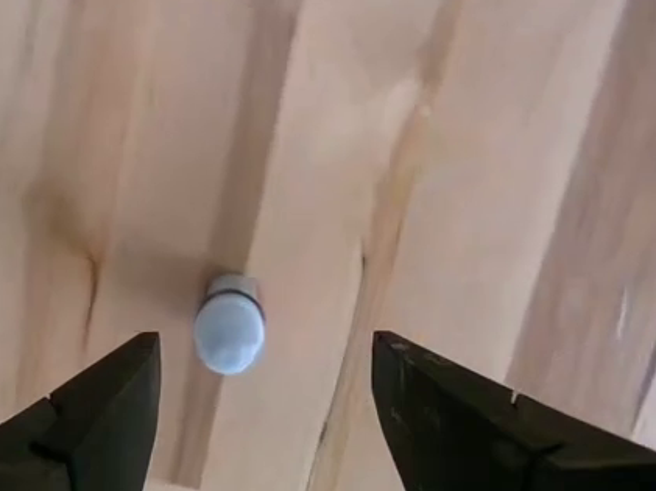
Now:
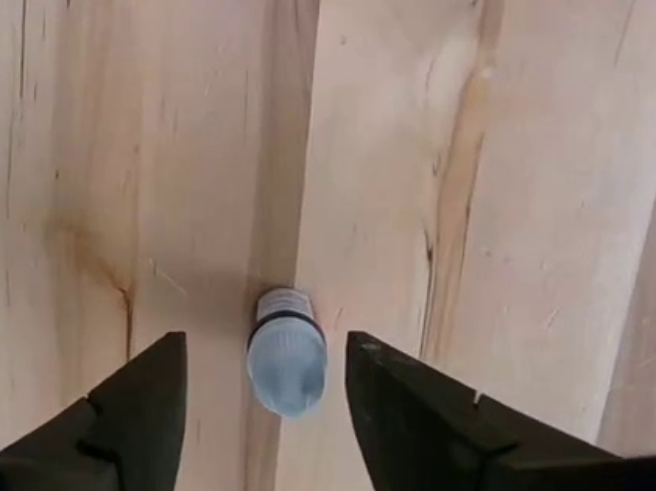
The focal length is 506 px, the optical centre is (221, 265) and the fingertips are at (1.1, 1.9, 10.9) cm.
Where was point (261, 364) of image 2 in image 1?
[207, 330]
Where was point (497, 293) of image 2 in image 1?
[417, 301]
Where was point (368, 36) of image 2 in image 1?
[333, 66]
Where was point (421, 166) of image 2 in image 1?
[365, 182]
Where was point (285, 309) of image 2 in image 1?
[234, 288]
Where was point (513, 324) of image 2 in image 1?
[427, 328]
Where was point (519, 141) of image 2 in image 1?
[447, 173]
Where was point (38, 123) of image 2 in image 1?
[34, 104]
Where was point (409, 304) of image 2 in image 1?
[342, 299]
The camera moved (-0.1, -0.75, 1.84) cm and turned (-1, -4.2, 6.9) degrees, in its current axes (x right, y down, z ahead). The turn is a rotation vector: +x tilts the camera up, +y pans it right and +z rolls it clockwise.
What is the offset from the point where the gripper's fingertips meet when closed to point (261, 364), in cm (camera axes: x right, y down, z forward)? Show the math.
Same point in image 1: (207, 330)
Lens distortion: small
Without the rotation = (207, 330) rotated by (1, 4.2, -6.9) degrees = (251, 320)
Disparity in y = 320 - 364 = -44 px
Pixels from centre = 320 - 265 = 55 px
Depth = (focal length · move down - pixels from centre · move ahead) / disparity = (506 · (-0.75) - 55 · 1.84) / (-44) = (-379.5 - 101.2) / (-44) = -480.7 / (-44) = 10.9 cm
Right of the camera = (x - centre x) · depth / focal length = (261 - 221) · 10.9 / 506 = 0.9 cm
Down from the camera = (y - centre y) · depth / focal length = (364 - 265) · 10.9 / 506 = 2.1 cm
Offset = (right, down, depth) - fingertips = (0.9, 2.1, 10.9) - (1.1, 1.9, 10.9) = (-0.2, 0.2, 0.0) cm
Is that point where the fingertips would close? yes
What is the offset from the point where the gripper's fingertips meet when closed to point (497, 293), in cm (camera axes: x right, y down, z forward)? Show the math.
Same point in image 1: (417, 301)
Lens distortion: small
Without the rotation = (417, 301) rotated by (1, 4.2, -6.9) degrees = (463, 266)
Disparity in x = 463 - 497 = -34 px
Pixels from centre = 463 - 221 = 242 px
Depth = (focal length · move right - pixels from centre · move ahead) / disparity = (506 · (-0.1) - 242 · 1.84) / (-34) = (-50.6 - 445.28) / (-34) = -495.88 / (-34) = 14.6 cm
Right of the camera = (x - centre x) · depth / focal length = (497 - 221) · 14.6 / 506 = 8.0 cm
Down from the camera = (y - centre y) · depth / focal length = (293 - 265) · 14.6 / 506 = 0.8 cm
Offset = (right, down, depth) - fingertips = (8.0, 0.8, 14.6) - (1.1, 1.9, 10.9) = (6.9, -1.1, 3.7) cm
Is that point where the fingertips would close? no
